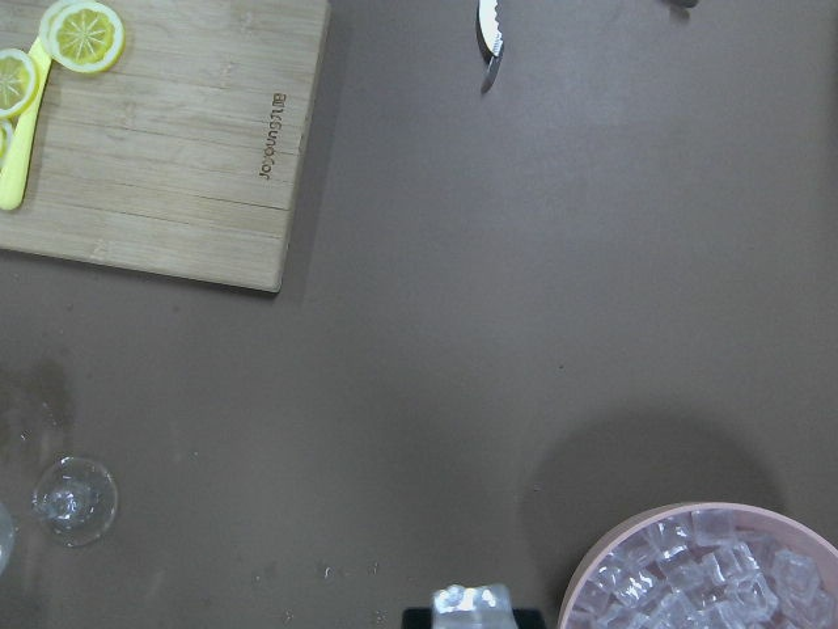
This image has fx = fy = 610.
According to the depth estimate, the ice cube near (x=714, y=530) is 38 cm from the camera.
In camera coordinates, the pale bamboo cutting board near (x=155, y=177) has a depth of 48 cm.
